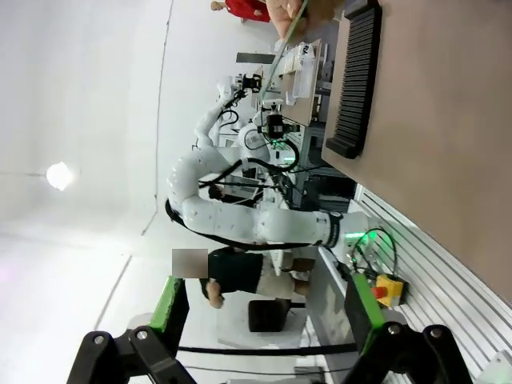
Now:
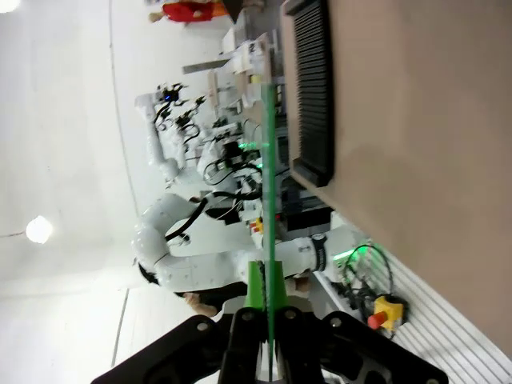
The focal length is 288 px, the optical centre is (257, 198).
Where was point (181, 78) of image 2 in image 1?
[228, 70]
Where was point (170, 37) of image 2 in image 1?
[226, 28]
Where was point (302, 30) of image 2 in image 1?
[355, 31]
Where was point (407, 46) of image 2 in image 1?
[437, 45]
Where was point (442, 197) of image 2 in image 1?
[450, 157]
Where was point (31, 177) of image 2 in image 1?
[62, 130]
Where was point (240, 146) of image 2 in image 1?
[283, 120]
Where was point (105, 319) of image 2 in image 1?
[101, 279]
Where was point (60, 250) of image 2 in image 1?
[72, 207]
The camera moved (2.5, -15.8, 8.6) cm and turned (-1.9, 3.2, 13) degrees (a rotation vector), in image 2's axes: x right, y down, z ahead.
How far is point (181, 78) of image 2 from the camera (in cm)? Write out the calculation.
Same point in image 1: (228, 70)
Lens distortion: too large to triangulate
Depth by eye ≈ 436.8 cm
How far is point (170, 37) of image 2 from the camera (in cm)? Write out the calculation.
Same point in image 1: (226, 28)
Lens distortion: too large to triangulate
Depth by eye ≈ 398.6 cm
